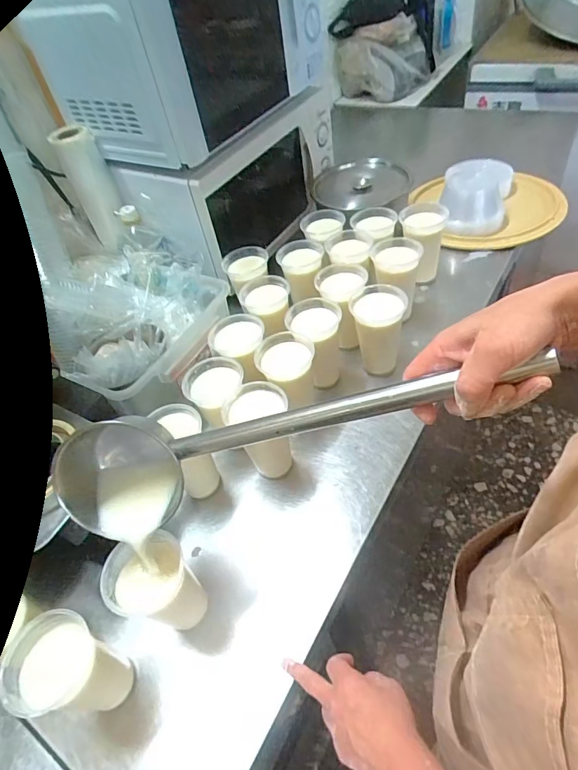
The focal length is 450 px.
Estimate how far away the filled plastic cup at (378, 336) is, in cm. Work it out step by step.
Opposite edges: (387, 284), (369, 375)
True size: about 15.1 cm
Apparent size = sqrt((387 - 369)^2 + (375 - 284)^2) = 93 px
Depth = focal length * true size / apparent size = 450 * 15.1 / 93 = 73.1 cm
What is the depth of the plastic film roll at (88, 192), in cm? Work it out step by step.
Opposite edges: (61, 127), (119, 245)
True size: about 25.6 cm
Apparent size = sqrt((119 - 61)^2 + (245 - 127)^2) = 131 px
Depth = focal length * true size / apparent size = 450 * 25.6 / 131 = 87.9 cm
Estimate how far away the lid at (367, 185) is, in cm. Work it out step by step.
Opposite edges: (312, 195), (409, 175)
True size: about 22.1 cm
Apparent size = sqrt((409 - 312)^2 + (195 - 175)^2) = 99 px
Depth = focal length * true size / apparent size = 450 * 22.1 / 99 = 100.5 cm
